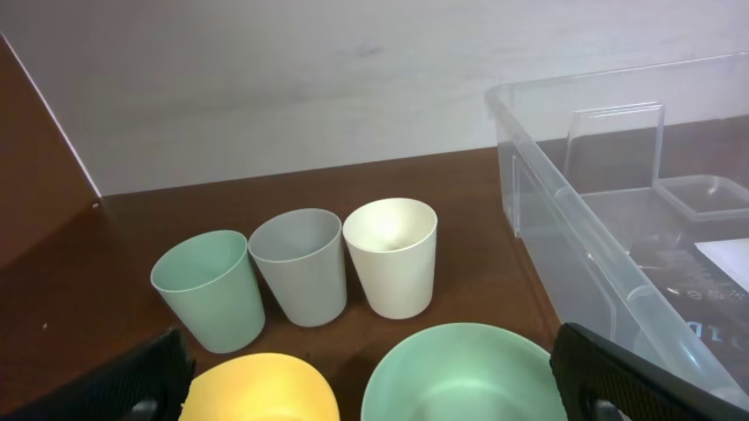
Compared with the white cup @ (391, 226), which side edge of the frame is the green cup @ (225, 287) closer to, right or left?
left

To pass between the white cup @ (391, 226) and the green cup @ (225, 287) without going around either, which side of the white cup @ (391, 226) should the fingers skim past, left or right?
left

